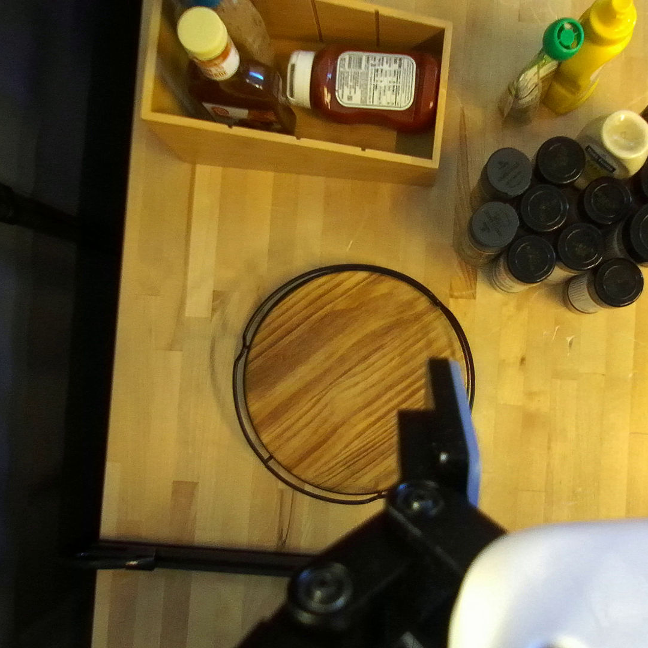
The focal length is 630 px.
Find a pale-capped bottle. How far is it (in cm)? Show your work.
Location: (618, 141)
Edges: (604, 115), (617, 178)
Span in the image = sqrt((617 - 604)^2 + (178 - 115)^2) = 64 px
Physical span ≈ 5.7 cm
Distance from the camera = focal length * physical span / span in the image = 630 * 5.7 / 64 = 56.1 cm
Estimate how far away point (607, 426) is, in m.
0.666
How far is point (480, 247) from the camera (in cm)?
57.0
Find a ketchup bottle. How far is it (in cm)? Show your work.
Location: (385, 87)
Edges: (359, 122), (365, 50)
Span in the image = sqrt((365 - 359)^2 + (122 - 50)^2) = 72 px
Physical span ≈ 6.8 cm
Distance from the camera = focal length * physical span / span in the image = 630 * 6.8 / 72 = 59.5 cm
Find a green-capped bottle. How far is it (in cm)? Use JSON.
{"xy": [528, 91], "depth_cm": 60.8}
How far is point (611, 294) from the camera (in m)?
0.562
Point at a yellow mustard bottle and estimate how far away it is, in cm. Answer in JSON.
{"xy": [590, 60], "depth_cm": 57.1}
